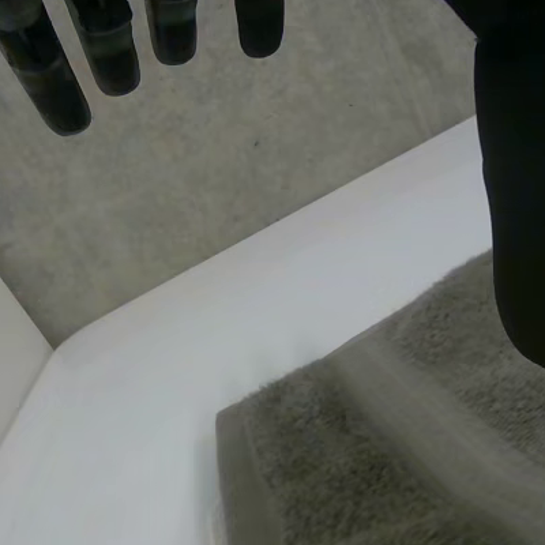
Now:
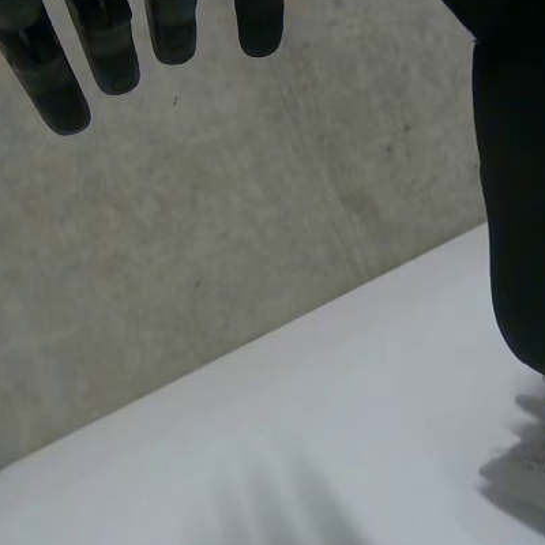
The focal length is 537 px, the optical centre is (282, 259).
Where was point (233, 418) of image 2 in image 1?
[307, 261]
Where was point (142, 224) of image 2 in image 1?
[197, 82]
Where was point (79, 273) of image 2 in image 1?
[138, 135]
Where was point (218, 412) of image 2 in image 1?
[290, 258]
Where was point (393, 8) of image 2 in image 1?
out of view
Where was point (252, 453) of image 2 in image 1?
[333, 283]
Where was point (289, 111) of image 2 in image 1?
out of view
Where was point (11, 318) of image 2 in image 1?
[76, 183]
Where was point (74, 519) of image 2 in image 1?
[163, 352]
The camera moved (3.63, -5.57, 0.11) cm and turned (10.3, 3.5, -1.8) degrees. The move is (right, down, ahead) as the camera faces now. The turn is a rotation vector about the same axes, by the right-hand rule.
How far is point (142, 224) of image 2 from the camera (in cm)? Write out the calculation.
Match in image 1: (197, 82)
Lens distortion: small
With the camera's turn undone = (197, 82) rotated by (-10.3, -3.5, 1.8) degrees = (171, 180)
Parallax in y = 180 - 224 = -44 px
Pixels from centre = 180 - 259 = -79 px
Depth = (focal length · move down - pixels from centre · move ahead) / parallax = (537 · (-5.57) - (-79) · 0.11) / (-44) = (-2991.09 - (-8.69)) / (-44) = -2982.4 / (-44) = 67.8 cm
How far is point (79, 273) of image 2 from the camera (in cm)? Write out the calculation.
Match in image 1: (138, 135)
Lens distortion: small
With the camera's turn undone = (138, 135) rotated by (-10.3, -3.5, 1.8) degrees = (109, 227)
Parallax in y = 227 - 273 = -46 px
Pixels from centre = 227 - 259 = -32 px
Depth = (focal length · move down - pixels from centre · move ahead) / parallax = (537 · (-5.57) - (-32) · 0.11) / (-46) = (-2991.09 - (-3.52)) / (-46) = -2987.57 / (-46) = 64.9 cm
